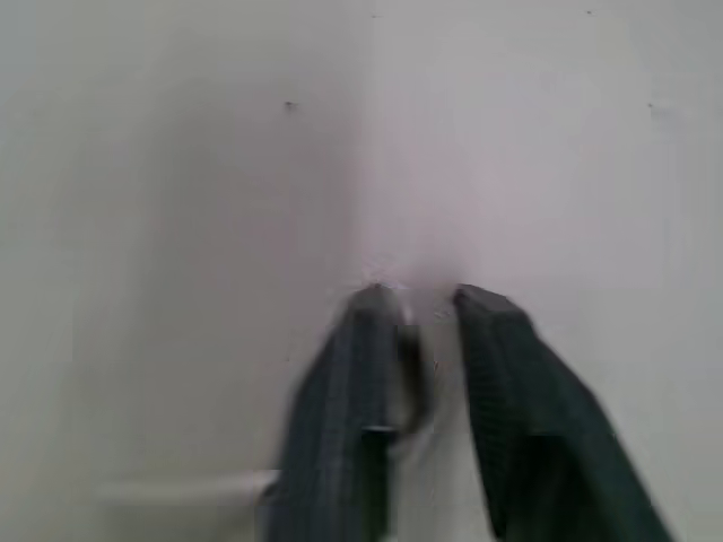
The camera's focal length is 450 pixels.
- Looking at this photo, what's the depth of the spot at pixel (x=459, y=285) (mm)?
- 103 mm
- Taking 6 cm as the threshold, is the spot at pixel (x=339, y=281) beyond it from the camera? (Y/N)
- Y
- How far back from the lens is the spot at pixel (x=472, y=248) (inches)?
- 4.1 in
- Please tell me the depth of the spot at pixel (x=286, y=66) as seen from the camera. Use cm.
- 10.8 cm
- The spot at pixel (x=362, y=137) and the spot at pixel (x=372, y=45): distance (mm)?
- 24 mm
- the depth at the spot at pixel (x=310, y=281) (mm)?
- 101 mm
